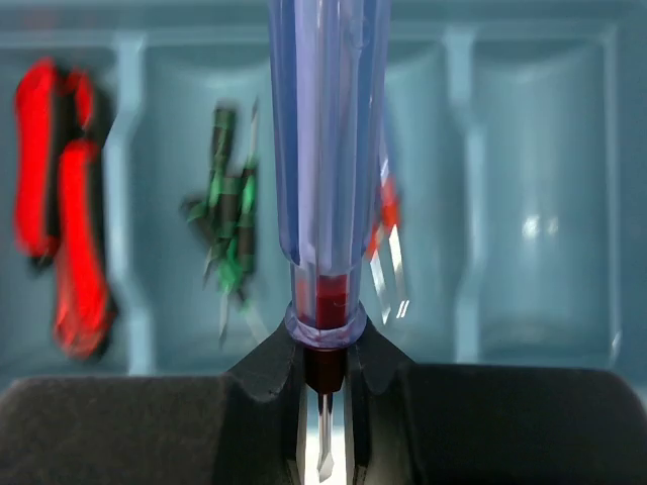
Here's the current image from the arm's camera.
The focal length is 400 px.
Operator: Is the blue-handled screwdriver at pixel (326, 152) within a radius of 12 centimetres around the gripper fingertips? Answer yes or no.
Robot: Yes.
